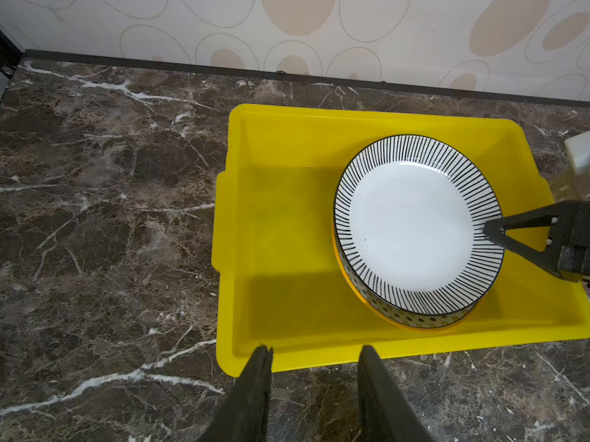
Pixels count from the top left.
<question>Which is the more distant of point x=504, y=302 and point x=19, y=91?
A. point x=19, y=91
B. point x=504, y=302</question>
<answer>A</answer>
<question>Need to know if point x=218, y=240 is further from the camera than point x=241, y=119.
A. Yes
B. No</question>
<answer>B</answer>
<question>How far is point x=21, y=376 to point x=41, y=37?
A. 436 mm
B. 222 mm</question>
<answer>A</answer>
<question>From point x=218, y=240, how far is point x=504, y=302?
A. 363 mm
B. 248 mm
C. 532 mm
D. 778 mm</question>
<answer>A</answer>
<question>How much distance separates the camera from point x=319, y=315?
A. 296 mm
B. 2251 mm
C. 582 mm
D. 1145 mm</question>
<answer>A</answer>
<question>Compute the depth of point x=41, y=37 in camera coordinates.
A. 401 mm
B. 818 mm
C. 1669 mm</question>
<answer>A</answer>
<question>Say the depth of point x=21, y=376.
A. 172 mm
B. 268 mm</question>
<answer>B</answer>
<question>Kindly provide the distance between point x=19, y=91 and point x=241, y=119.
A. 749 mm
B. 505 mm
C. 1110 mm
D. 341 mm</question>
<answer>D</answer>
